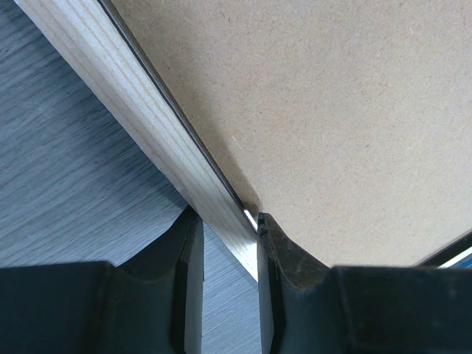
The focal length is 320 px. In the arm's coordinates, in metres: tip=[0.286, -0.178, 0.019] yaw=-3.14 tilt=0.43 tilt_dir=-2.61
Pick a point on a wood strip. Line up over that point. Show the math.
Wood strip: pixel (74, 22)
Where the gripper would land: (233, 216)
Offset right in the image ≈ -0.044 m
Offset up in the image ≈ 0.087 m
Image right, in the arm's axes = (cos(yaw), sin(yaw)) = (cos(-3.14), sin(-3.14)) = (-1.000, -0.002)
Image up, in the arm's axes = (-sin(yaw), cos(yaw)) = (0.002, -1.000)
Move = offset right × image right + offset up × image up = -0.044 × (-1.000, -0.002) + 0.087 × (0.002, -1.000) = (0.044, -0.087) m
Goal = tip + move = (0.286, -0.178) + (0.044, -0.087) = (0.330, -0.265) m
Distance to move = √(0.044² + (-0.087)²) = 0.097 m
Lined up to begin with (within 0.02 m)? 0.097 ≥ 0.02, so no
